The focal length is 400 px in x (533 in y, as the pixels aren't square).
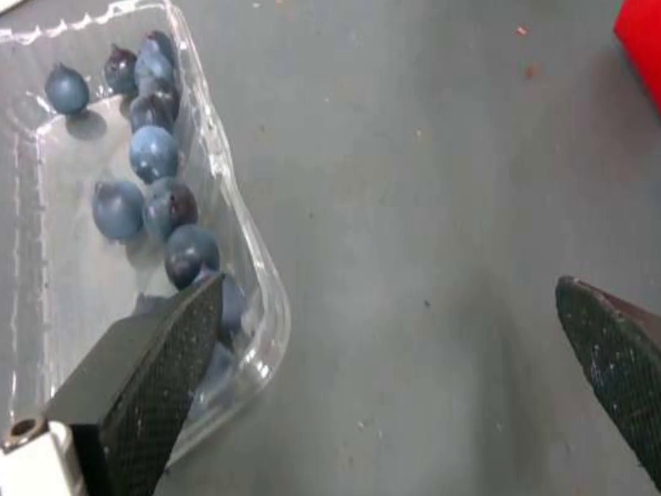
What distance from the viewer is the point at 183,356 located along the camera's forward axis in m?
0.096

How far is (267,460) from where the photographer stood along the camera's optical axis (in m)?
0.126

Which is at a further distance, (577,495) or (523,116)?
(523,116)

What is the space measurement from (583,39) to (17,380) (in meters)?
0.312

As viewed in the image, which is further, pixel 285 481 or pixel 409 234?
pixel 409 234

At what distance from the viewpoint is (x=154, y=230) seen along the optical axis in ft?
0.511

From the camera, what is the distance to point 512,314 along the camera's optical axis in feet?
0.481

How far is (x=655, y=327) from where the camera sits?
3.28 inches

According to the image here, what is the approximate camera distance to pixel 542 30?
0.246 m

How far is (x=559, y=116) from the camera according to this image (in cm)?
20.4

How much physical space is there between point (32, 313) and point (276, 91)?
0.447 feet

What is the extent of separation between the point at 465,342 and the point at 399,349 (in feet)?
0.079

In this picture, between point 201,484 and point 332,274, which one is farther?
point 332,274

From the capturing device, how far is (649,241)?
159mm

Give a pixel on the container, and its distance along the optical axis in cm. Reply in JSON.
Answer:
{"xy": [56, 243], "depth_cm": 17.8}

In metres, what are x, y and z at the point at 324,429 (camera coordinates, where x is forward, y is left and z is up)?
(0.130, 0.002, -0.045)

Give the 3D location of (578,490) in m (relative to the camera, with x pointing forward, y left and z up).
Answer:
(0.114, -0.076, -0.056)

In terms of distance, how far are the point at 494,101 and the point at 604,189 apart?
0.213 feet
